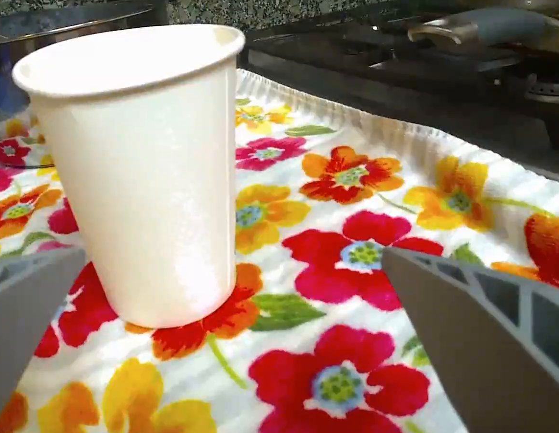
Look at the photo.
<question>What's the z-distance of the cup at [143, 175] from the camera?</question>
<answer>around 145mm</answer>
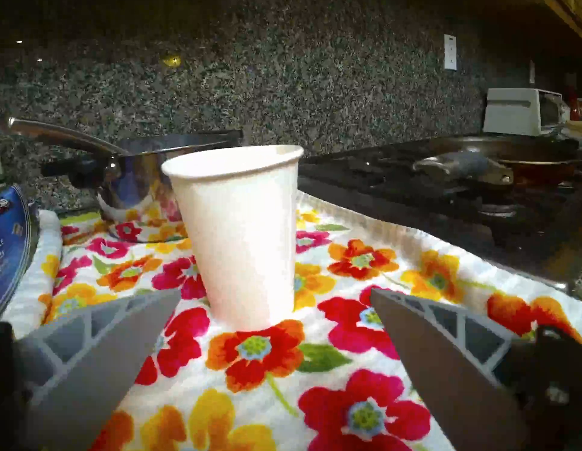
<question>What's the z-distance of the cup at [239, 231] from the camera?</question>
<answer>around 150mm</answer>
